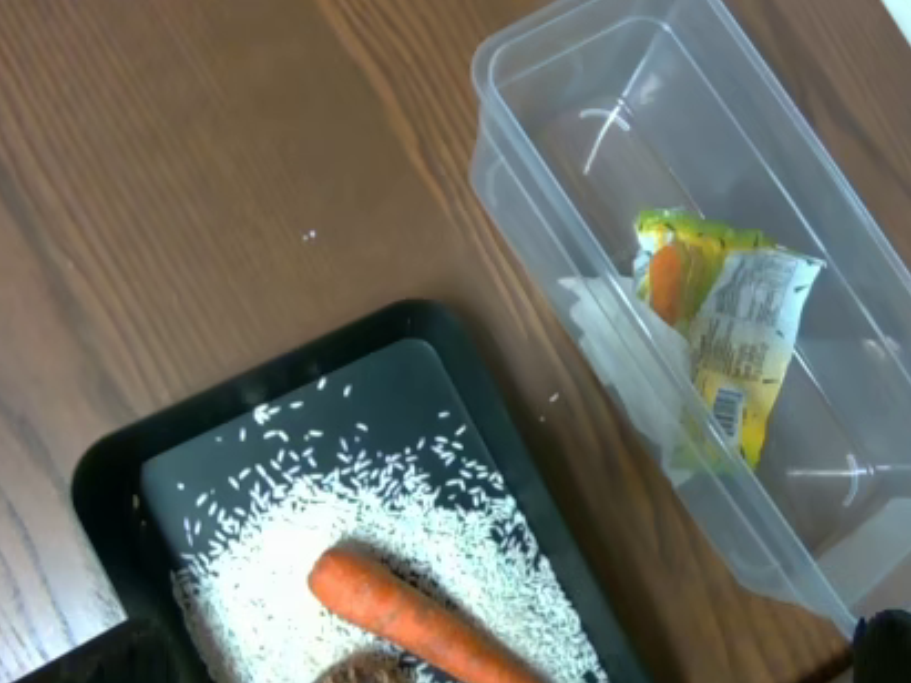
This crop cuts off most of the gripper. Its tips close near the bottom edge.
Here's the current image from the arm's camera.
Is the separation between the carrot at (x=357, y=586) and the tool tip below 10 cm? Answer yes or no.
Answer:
no
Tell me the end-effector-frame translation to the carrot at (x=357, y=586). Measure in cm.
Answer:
7.3 to the left, 15.2 down, 18.9 forward
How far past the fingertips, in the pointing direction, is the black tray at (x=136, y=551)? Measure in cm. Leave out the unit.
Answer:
19.8
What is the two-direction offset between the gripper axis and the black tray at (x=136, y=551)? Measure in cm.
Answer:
17.8 to the left, 13.9 down
